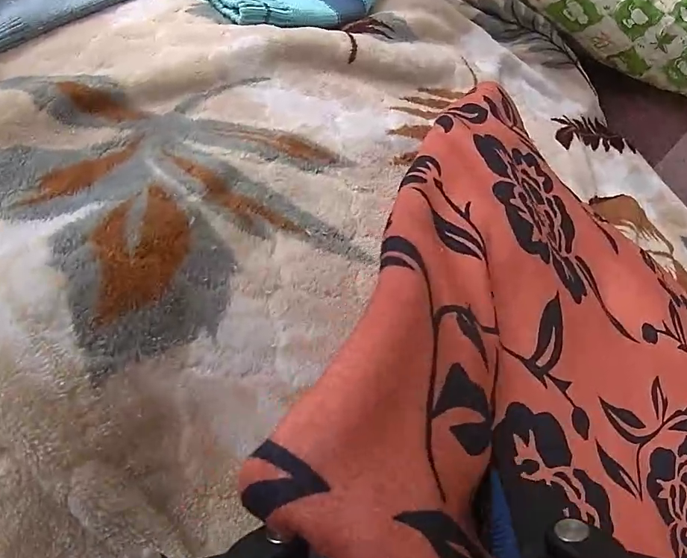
Locate a fluffy leaf blanket with one point. If it isn't there, say "not visible".
=> (x=49, y=262)
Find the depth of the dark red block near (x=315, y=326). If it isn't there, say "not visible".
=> not visible
By how much does the camera's distance to point (x=640, y=376) exceed its distance to point (x=459, y=398)?
=> That's about 6.8 cm.
